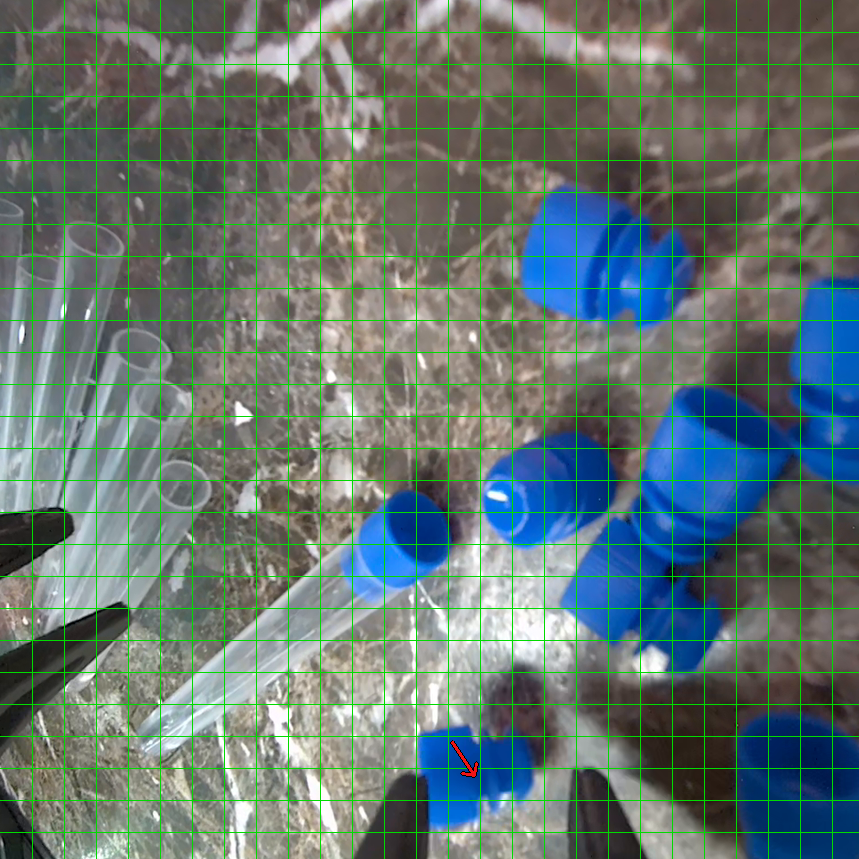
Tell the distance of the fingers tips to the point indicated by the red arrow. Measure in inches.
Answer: approx. 0.6 inches
